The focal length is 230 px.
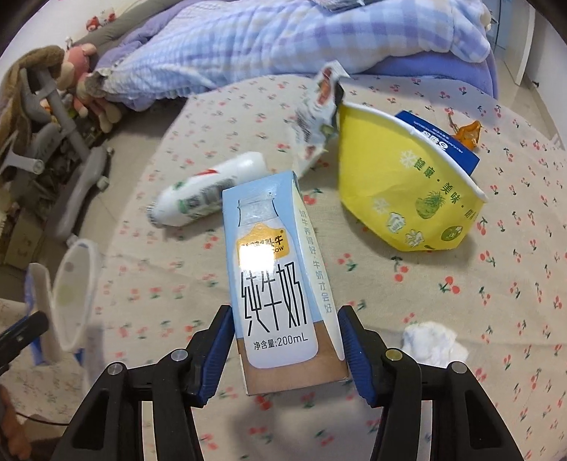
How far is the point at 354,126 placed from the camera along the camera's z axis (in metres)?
0.143

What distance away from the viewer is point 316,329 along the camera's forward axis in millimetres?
92

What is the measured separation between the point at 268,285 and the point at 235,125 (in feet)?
0.723

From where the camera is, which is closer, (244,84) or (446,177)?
(446,177)

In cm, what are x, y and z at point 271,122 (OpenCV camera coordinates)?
(-1.4, -12.3, 24.3)

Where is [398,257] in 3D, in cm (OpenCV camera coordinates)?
(8.0, 1.7, 14.8)

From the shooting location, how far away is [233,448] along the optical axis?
0.108 meters

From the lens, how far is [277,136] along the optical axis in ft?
0.751

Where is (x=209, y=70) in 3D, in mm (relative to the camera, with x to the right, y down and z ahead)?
(-166, -364, 415)

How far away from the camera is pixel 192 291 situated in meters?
0.172

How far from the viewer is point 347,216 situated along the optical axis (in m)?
0.171

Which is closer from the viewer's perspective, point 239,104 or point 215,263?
point 215,263

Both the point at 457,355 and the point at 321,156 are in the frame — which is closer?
the point at 457,355

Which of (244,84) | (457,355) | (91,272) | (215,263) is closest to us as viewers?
(457,355)

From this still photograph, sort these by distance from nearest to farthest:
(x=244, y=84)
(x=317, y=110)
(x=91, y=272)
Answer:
(x=317, y=110), (x=91, y=272), (x=244, y=84)

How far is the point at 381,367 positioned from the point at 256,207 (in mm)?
101

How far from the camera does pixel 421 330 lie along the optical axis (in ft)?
0.348

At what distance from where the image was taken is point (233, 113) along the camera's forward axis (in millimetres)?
273

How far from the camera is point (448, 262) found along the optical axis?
0.448 ft

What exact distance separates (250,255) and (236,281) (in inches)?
0.58

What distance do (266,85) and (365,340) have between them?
333 millimetres

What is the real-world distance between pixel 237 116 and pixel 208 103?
0.106m

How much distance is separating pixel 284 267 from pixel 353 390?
93 millimetres
